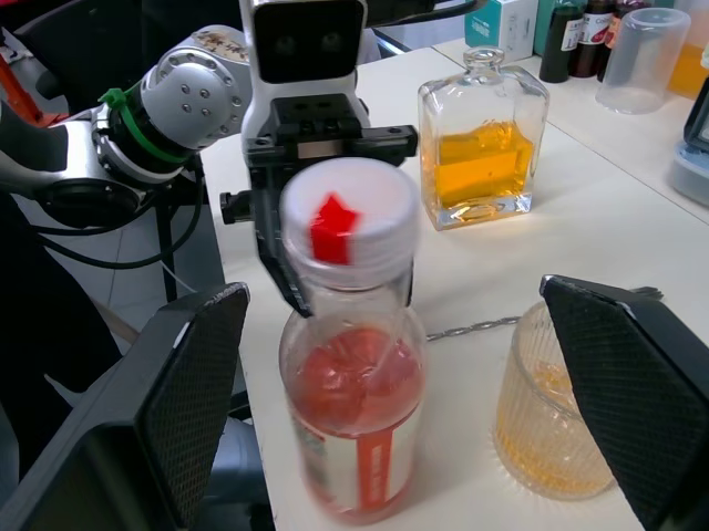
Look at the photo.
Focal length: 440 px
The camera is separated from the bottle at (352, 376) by 15.9 cm.
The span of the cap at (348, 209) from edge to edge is 3.4 cm.
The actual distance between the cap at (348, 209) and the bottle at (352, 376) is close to 7.5 cm.
